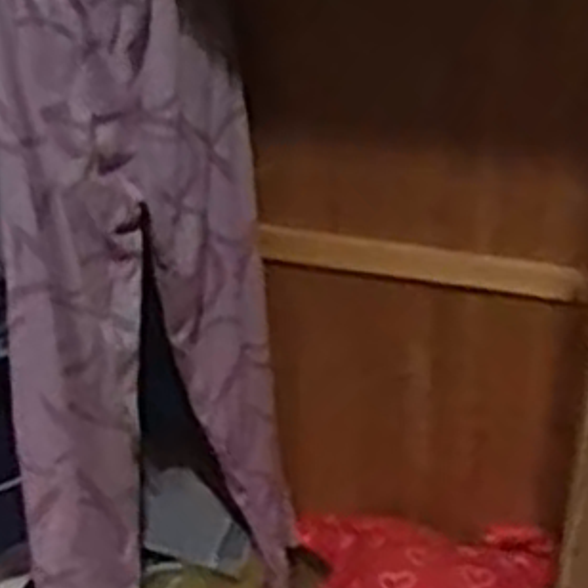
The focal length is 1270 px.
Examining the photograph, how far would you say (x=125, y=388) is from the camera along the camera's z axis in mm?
1224

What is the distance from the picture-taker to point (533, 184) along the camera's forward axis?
4.709 ft

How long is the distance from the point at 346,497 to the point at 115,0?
75.5 cm

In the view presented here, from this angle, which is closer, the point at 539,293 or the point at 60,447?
the point at 60,447

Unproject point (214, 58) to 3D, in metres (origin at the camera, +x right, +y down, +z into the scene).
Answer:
(-0.077, -0.231, 1.271)

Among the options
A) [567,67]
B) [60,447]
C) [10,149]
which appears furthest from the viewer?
[567,67]

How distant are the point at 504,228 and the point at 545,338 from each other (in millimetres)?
158

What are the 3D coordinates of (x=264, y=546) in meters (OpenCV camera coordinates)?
(-0.038, 0.324, 1.635)

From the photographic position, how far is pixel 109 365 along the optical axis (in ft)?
3.835

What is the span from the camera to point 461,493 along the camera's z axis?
1.598 meters

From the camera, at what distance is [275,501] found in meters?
1.601

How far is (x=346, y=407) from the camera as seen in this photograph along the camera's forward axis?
1561 mm

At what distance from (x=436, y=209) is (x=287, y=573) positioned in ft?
1.777

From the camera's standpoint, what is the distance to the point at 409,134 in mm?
1388

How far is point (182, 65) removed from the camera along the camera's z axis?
3.983 ft

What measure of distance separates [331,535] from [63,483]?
0.504m

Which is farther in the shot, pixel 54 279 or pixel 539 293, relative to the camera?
pixel 539 293

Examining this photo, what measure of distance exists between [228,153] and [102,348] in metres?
0.265

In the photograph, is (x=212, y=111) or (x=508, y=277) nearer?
(x=212, y=111)

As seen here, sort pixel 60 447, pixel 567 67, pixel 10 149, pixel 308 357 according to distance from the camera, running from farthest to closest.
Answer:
pixel 308 357
pixel 567 67
pixel 60 447
pixel 10 149

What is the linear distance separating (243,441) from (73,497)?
0.353m

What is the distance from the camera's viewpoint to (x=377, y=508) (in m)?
1.613

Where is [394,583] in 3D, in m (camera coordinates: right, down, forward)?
(0.118, 0.342, 1.494)
